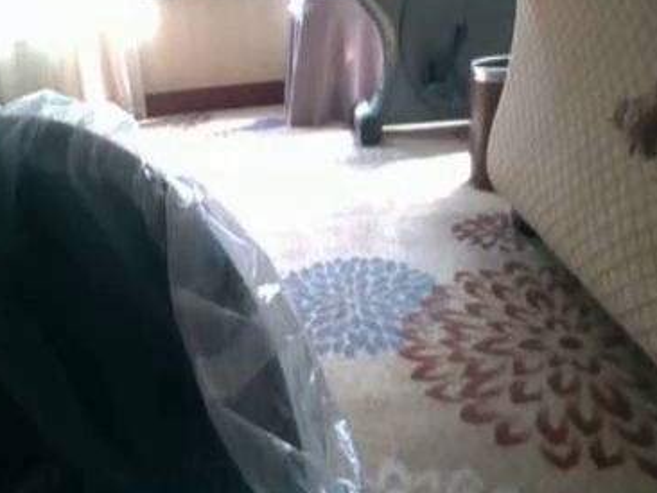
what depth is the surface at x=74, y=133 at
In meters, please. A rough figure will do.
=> Looks like 0.19 m.
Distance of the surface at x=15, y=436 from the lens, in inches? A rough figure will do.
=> 8 in.
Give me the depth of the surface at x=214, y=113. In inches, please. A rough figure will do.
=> Close to 118 in.
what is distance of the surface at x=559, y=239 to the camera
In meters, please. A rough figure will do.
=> About 1.10 m from the camera.
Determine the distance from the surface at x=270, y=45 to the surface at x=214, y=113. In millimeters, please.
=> Roughly 395 mm in a straight line.
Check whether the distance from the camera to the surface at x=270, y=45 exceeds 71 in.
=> Yes
